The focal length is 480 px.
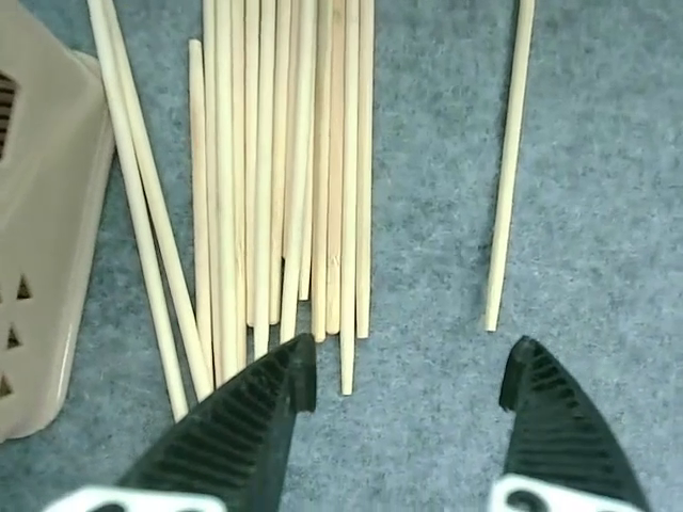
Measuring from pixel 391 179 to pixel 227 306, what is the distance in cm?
8.2

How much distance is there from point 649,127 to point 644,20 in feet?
0.148

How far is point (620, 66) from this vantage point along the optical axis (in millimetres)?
201

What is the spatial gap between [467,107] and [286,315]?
0.111m

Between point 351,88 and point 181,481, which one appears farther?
point 351,88

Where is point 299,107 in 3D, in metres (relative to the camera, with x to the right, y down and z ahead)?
(-0.021, -0.059, 0.189)

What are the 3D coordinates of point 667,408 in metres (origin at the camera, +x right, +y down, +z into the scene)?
(0.134, 0.064, 0.205)

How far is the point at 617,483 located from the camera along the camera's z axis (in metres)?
0.078

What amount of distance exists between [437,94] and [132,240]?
13.4 centimetres

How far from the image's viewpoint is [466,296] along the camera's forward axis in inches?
7.77

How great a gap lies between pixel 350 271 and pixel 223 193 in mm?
58

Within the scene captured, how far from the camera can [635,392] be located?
0.667 ft

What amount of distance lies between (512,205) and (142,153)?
14.8cm

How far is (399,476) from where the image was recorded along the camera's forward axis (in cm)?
19.6

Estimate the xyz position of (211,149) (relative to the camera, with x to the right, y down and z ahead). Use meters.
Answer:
(-0.055, -0.042, 0.189)

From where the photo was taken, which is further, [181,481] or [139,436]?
[139,436]

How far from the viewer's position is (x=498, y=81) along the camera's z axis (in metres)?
0.197

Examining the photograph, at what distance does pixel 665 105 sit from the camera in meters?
0.203

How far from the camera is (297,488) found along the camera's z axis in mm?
193

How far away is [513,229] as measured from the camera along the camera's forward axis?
0.653ft
